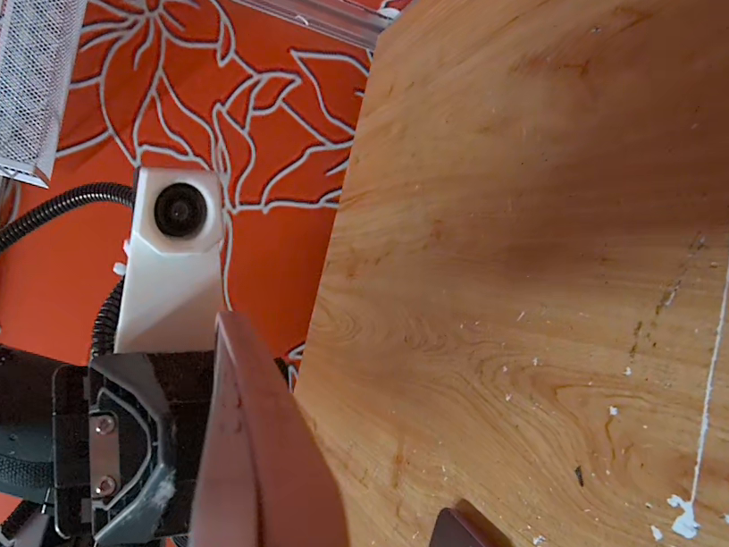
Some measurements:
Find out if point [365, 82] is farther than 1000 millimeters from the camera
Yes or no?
no
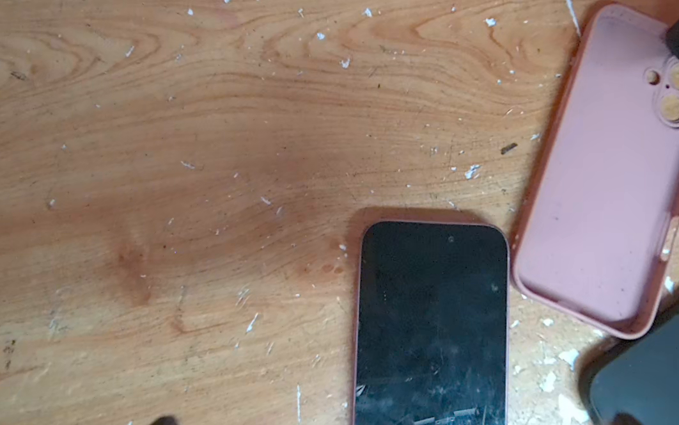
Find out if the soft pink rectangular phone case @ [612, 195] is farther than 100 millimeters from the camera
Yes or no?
yes
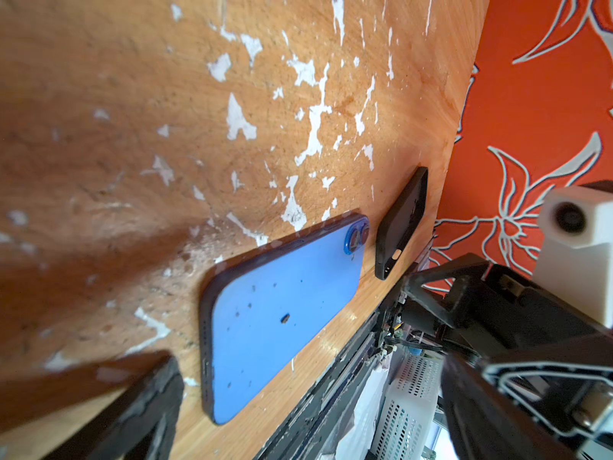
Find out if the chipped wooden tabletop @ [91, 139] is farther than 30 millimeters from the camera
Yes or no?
yes
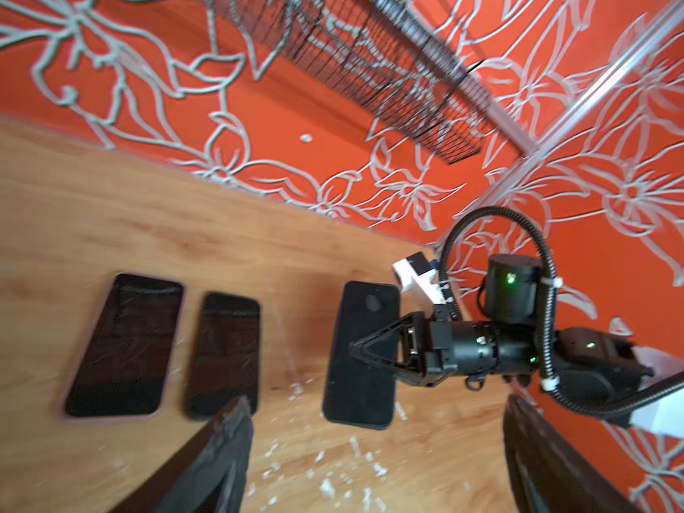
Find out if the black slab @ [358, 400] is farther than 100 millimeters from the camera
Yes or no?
yes
